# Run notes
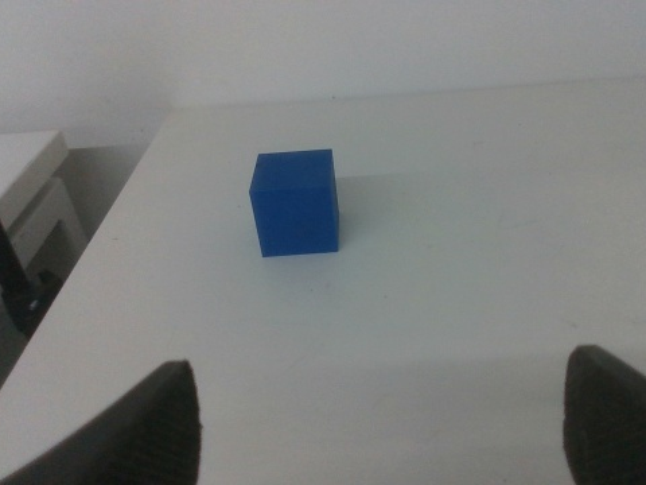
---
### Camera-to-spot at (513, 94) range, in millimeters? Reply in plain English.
Its depth is about 589 millimetres.

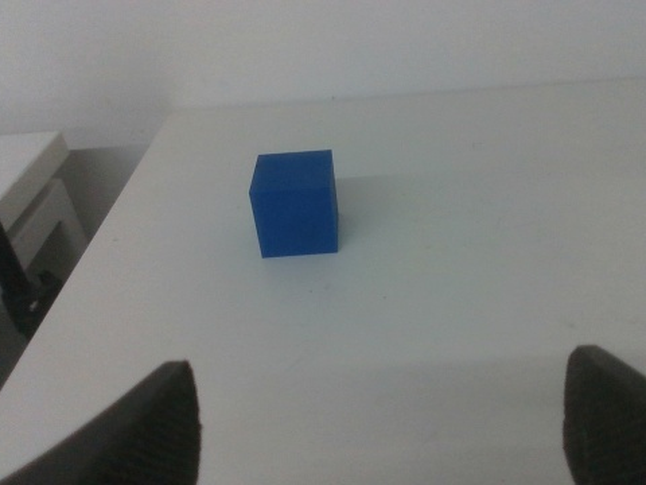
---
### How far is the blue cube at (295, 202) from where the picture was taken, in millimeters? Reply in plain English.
Close to 374 millimetres.

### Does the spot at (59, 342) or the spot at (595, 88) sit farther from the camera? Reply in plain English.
The spot at (595, 88), by depth.

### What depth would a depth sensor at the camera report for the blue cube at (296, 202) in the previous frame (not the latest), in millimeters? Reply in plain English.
It's about 374 millimetres away.

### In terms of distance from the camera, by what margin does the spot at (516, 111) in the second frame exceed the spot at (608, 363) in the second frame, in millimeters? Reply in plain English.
453 millimetres, approximately.

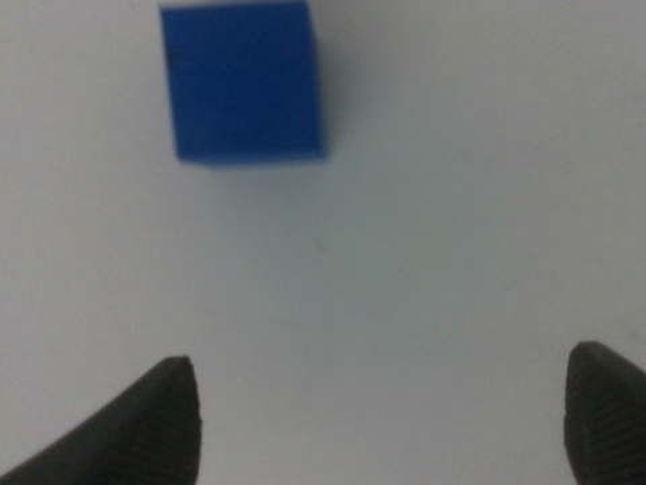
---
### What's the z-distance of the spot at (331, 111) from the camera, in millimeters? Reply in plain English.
The spot at (331, 111) sits about 257 millimetres away.

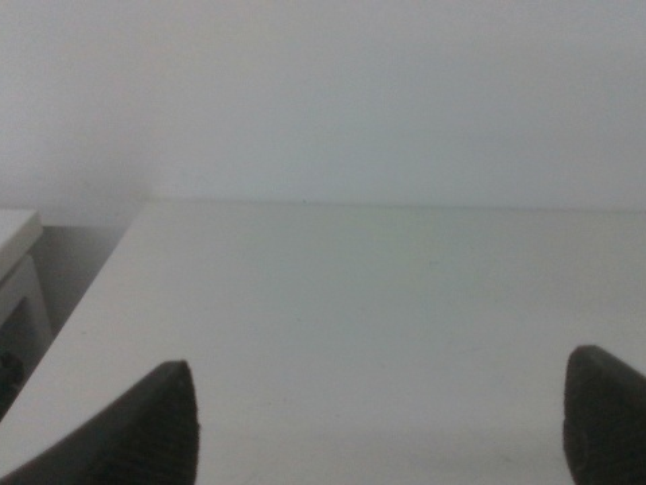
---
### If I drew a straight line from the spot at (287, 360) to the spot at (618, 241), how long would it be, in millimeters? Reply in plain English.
About 371 millimetres.

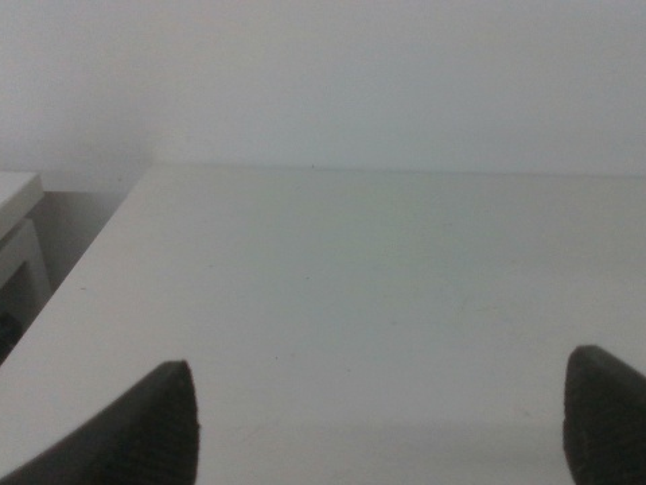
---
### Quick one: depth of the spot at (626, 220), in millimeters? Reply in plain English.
Estimated at 546 millimetres.

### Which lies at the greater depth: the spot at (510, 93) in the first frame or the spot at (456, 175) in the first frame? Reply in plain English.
The farther one is the spot at (510, 93) in the first frame.

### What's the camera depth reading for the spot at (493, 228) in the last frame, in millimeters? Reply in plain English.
The depth is 531 millimetres.

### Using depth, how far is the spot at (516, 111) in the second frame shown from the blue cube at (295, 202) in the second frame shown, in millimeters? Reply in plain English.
I get 285 millimetres.

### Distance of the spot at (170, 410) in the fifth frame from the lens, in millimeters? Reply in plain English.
About 107 millimetres from the camera.

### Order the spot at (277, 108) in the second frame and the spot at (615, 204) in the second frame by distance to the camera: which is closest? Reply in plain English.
the spot at (615, 204) in the second frame

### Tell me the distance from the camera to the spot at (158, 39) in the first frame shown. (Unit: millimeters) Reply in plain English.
I'd estimate 585 millimetres.

